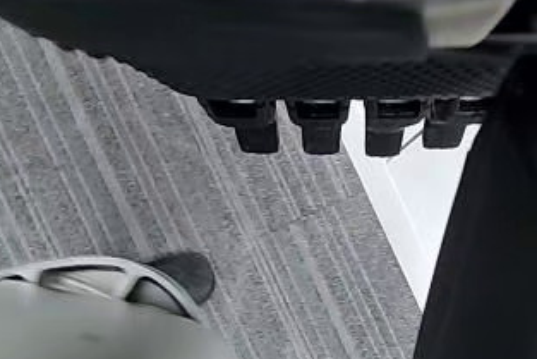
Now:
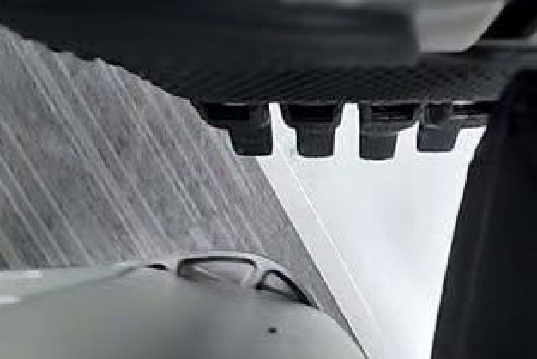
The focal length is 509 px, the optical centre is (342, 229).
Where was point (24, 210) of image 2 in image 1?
[152, 196]
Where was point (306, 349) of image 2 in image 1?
hidden
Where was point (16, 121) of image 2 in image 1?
[153, 118]
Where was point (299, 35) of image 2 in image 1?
on the gripper
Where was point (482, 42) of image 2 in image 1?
on the gripper
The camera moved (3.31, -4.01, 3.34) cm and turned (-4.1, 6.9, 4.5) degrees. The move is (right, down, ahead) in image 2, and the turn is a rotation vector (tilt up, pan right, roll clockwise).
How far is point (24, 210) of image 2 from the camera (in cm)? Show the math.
In image 1: (152, 196)
Lens distortion: small
Corrected for the turn = (152, 196) rotated by (4.1, -6.9, -4.5) degrees = (73, 175)
Shift in x = 73 - 24 = 49 px
Pixels from centre = 73 - 342 = -269 px
Depth = (focal length * move right - pixels from centre * move ahead) / shift = (509 * 3.31 - (-269) * 3.34) / 49 = (1684.79 - (-898.46)) / 49 = 2583.25 / 49 = 52.7 cm
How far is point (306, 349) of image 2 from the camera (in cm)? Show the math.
In image 1: hidden, so can't triangulate
Depth: about 14.6 cm
